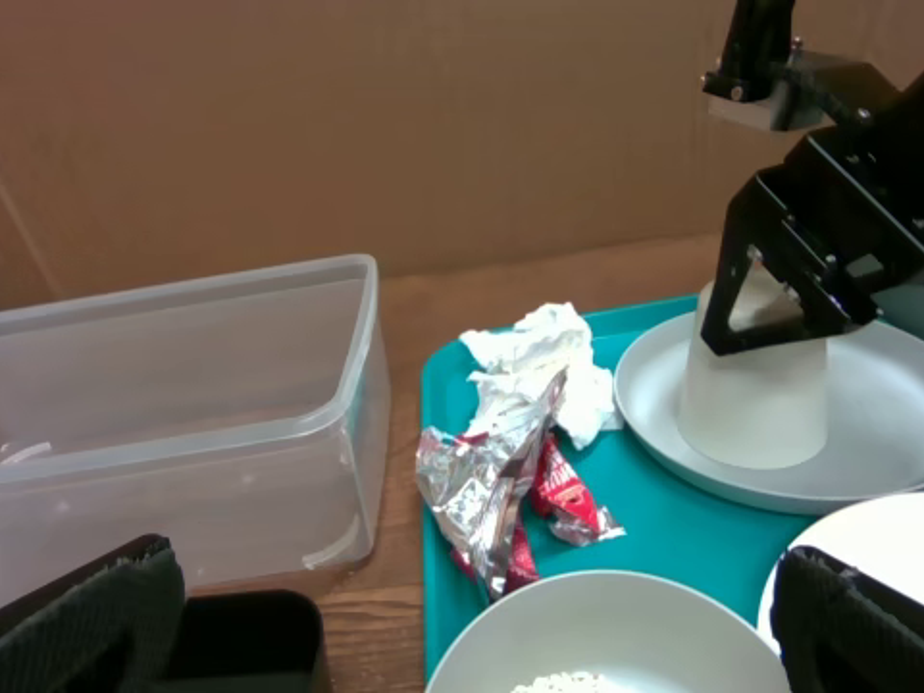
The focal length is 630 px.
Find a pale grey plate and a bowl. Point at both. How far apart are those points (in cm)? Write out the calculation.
Pale grey plate: at (907, 407), depth ≈ 34.5 cm
Bowl: at (616, 624), depth ≈ 22.8 cm
Difference in the image plane ≈ 20.0 cm
Depth difference = 34.5 - 22.8 = 11.7 cm
Total distance = √(difference in the image plane² + depth difference²) = √(20.0² + 11.7²) = 23.2 cm
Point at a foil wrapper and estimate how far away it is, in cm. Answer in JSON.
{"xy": [474, 468], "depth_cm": 29.3}
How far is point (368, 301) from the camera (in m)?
0.344
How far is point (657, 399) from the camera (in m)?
0.378
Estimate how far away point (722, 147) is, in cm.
56.9
